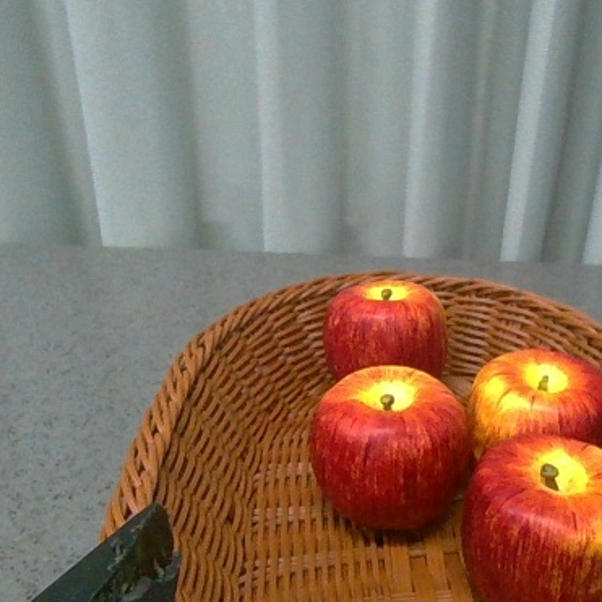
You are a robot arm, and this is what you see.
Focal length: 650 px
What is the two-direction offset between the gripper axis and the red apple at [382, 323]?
4 mm to the left and 77 mm down

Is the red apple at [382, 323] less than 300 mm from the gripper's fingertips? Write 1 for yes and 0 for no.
1

